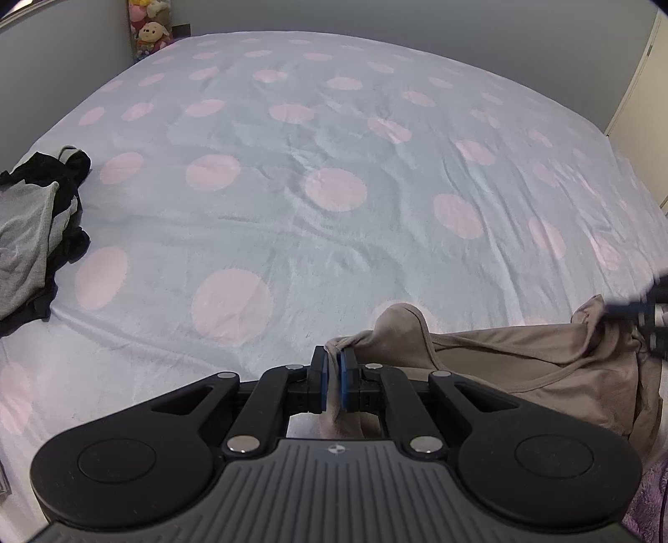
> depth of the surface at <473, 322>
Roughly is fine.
28cm.
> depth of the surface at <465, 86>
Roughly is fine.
66cm.
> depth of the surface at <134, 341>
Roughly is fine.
22cm.
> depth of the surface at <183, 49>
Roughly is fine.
66cm.
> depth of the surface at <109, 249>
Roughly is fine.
27cm.
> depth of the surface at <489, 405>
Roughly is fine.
8cm.
